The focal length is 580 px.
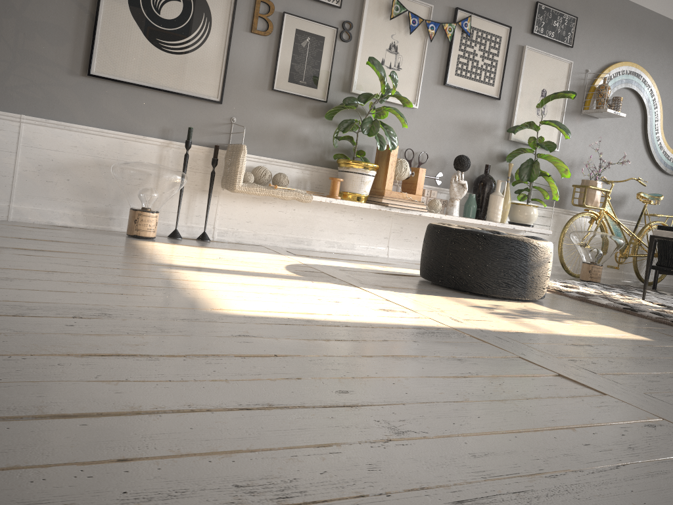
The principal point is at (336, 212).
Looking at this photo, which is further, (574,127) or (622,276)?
(622,276)

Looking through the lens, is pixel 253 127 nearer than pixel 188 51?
No

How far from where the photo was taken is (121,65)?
11.4 ft

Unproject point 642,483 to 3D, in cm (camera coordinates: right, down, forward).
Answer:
(54, 47, 102)

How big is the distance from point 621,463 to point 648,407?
1.55 feet

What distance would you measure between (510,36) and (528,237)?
225cm

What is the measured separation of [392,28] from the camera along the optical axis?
4.29 metres

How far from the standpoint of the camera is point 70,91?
338cm

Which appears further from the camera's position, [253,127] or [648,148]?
[648,148]

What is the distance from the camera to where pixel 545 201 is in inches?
205

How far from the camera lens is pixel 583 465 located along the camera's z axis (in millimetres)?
1059

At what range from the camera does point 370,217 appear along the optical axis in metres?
4.38

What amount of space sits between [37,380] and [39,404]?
0.42 feet

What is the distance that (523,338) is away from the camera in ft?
7.02

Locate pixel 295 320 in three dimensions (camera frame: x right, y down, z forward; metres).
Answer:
(-0.13, 0.35, 1.87)

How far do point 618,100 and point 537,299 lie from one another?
2.94 metres

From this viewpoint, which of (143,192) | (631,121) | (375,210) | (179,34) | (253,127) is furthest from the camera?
(631,121)

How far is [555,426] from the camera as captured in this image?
1.24 meters

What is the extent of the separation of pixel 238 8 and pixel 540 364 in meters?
2.97

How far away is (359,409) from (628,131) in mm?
5366

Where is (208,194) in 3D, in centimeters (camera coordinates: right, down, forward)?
(-84, -12, 380)

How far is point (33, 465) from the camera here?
78cm

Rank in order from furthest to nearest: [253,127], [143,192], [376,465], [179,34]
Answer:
[253,127]
[179,34]
[143,192]
[376,465]
